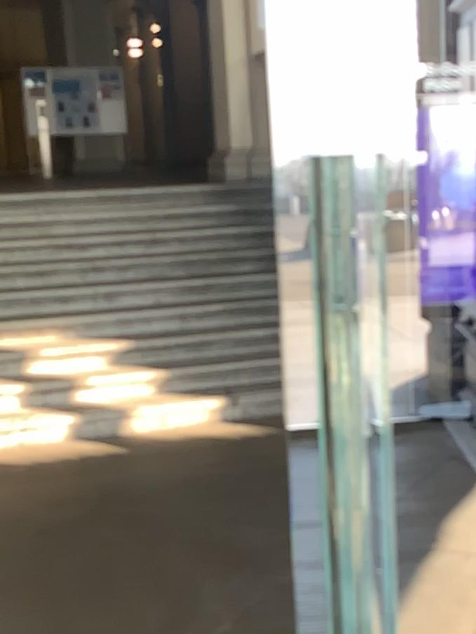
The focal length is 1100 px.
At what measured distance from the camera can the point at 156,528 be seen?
458 centimetres

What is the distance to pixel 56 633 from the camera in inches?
143

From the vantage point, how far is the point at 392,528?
4.45m

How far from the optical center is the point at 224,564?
13.6ft

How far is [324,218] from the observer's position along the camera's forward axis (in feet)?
5.98
